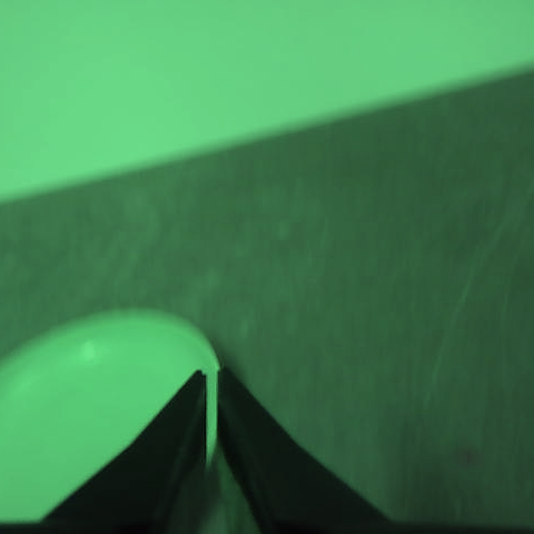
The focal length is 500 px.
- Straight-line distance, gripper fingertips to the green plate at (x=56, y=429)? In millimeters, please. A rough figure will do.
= 250
